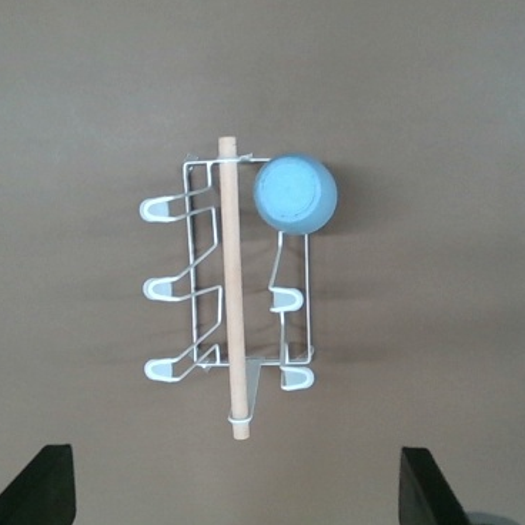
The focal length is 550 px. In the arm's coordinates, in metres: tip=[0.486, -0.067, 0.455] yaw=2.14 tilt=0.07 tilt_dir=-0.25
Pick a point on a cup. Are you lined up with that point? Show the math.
Cup: at (294, 193)
Spot straight below the gripper: (276, 298)
Gap right in the image ≈ 0.016 m
Gap up in the image ≈ 0.086 m
Image right, in the arm's axes = (cos(yaw), sin(yaw)) = (cos(2.14), sin(2.14)) = (-0.539, 0.842)
Image up, in the arm's axes = (-sin(yaw), cos(yaw)) = (-0.842, -0.539)
Move = gap right × image right + gap up × image up = 0.016 × (-0.539, 0.842) + 0.086 × (-0.842, -0.539) = (-0.081, -0.033) m
Target = tip + move = (0.486, -0.067) + (-0.081, -0.033) = (0.405, -0.100) m
Length of the move = √((-0.081)² + (-0.033)²) = 0.087 m
Lined up (within 0.02 m)? 0.087 ≥ 0.02, so no
